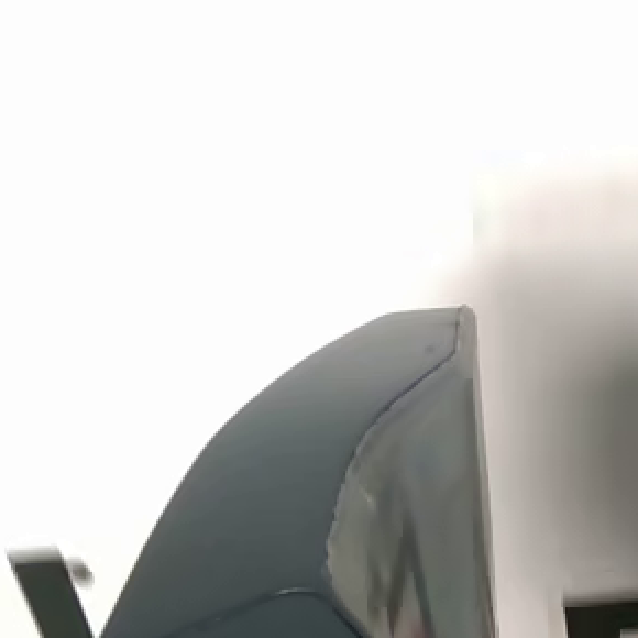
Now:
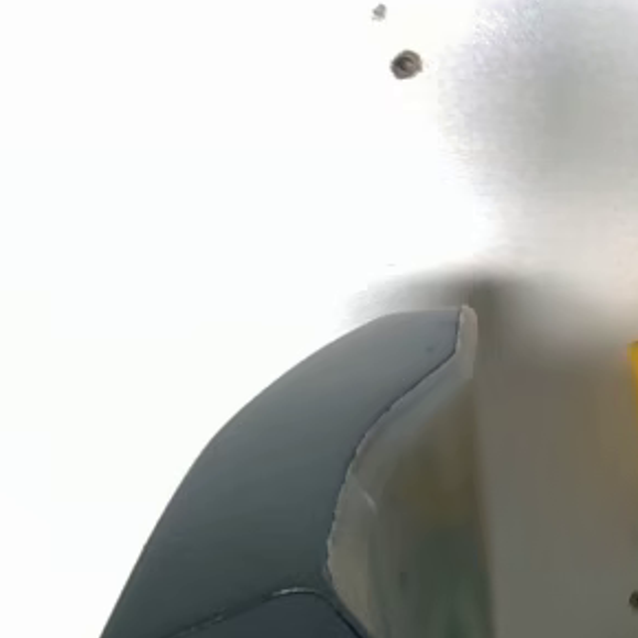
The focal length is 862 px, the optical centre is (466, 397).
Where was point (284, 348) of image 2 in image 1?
out of view
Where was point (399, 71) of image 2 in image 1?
out of view
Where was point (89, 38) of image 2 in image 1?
out of view
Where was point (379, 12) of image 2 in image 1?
out of view
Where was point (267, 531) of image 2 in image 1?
on the gripper
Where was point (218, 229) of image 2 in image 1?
out of view
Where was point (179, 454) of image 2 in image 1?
out of view
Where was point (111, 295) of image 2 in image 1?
out of view
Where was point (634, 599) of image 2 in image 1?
out of view
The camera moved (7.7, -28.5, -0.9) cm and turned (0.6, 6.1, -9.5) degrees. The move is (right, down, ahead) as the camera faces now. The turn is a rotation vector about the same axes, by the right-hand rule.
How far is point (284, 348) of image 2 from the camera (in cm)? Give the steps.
Match in image 1: out of view, so can't triangulate
Estimated depth ≈ 17.0 cm
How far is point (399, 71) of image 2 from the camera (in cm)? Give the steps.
Match in image 1: out of view, so can't triangulate
Estimated depth ≈ 15.1 cm
